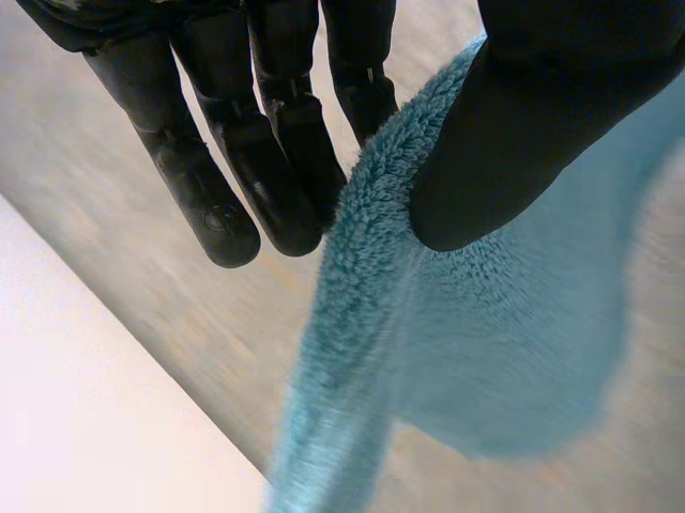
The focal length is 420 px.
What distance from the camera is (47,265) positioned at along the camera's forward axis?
655 millimetres

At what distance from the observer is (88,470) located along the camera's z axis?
547mm

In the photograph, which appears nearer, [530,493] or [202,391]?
[530,493]

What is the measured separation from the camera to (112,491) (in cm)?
54.1

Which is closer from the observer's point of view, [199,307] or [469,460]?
[469,460]

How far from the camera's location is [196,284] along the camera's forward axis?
0.634 meters

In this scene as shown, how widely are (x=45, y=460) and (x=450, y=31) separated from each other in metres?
0.826

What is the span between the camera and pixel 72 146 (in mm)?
710

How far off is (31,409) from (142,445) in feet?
0.522

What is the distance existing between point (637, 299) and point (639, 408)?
0.132 m

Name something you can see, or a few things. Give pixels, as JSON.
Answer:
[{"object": "towel", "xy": [492, 354]}]

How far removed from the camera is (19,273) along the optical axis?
0.640 meters

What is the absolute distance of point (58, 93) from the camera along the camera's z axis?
736mm

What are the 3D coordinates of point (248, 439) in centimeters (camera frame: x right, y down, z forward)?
(-13.2, 25.1, 58.2)

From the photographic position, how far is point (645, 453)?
49.5 cm

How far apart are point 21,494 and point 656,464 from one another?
0.778m

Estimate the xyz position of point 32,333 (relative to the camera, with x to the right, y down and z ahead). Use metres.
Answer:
(-0.453, 0.108, 0.606)
